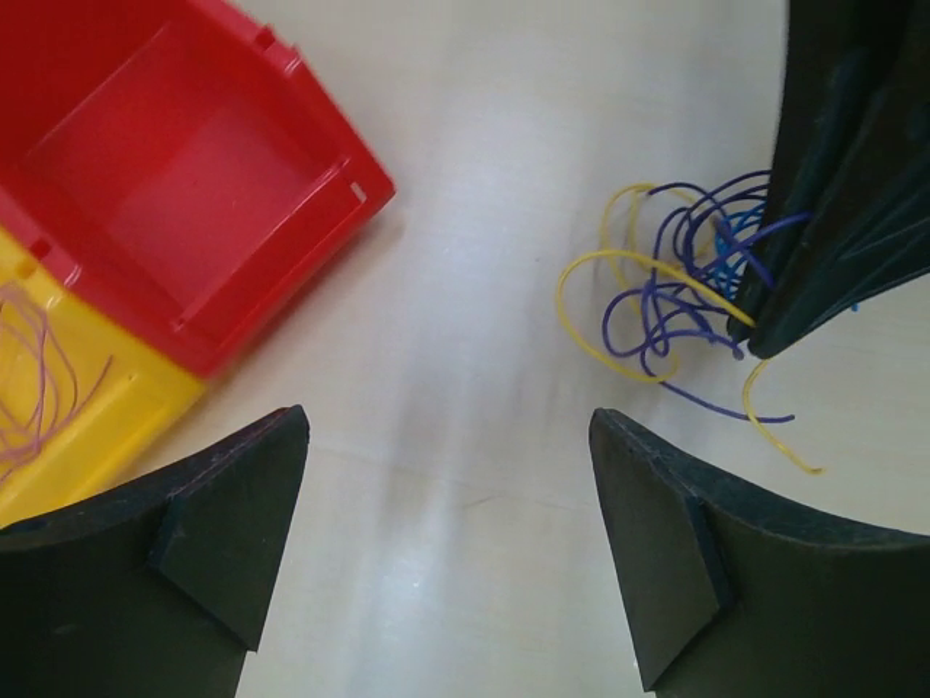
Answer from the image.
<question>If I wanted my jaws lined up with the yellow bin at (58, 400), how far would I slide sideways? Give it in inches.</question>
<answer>7.5 inches left</answer>
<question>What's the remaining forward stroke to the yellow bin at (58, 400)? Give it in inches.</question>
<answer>2.8 inches</answer>
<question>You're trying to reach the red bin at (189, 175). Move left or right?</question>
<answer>left</answer>
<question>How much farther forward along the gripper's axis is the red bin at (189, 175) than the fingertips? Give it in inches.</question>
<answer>6.8 inches</answer>
